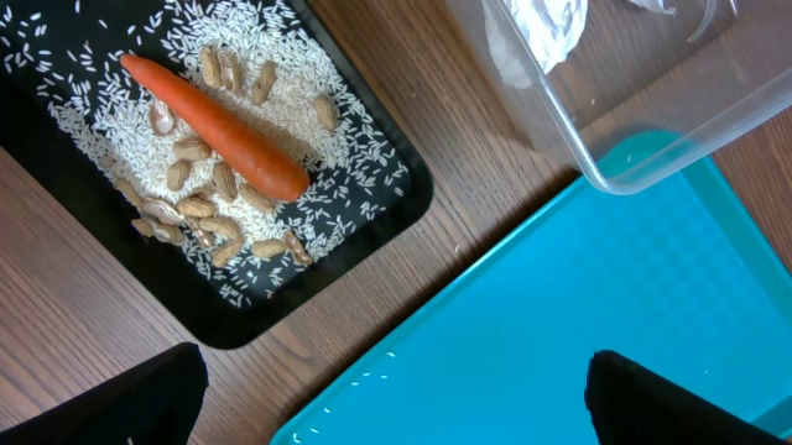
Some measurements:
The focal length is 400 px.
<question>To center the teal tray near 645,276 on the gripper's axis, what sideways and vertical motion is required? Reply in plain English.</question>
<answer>Aligning the claw with the teal tray near 645,276 in the gripper frame takes 0.193 metres to the right and 0.101 metres down.</answer>
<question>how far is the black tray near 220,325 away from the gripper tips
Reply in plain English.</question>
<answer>From the end effector fingertips to the black tray near 220,325 it is 0.227 metres.</answer>
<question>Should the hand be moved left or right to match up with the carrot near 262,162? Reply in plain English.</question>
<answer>Relative to my fingers, the carrot near 262,162 is on my left.</answer>
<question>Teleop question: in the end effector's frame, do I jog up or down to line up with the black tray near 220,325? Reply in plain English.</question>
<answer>To aim directly at the black tray near 220,325, the end effector must shift, in its own frame, down.</answer>
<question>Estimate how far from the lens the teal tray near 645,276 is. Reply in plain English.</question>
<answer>The camera is separated from the teal tray near 645,276 by 0.310 metres.</answer>
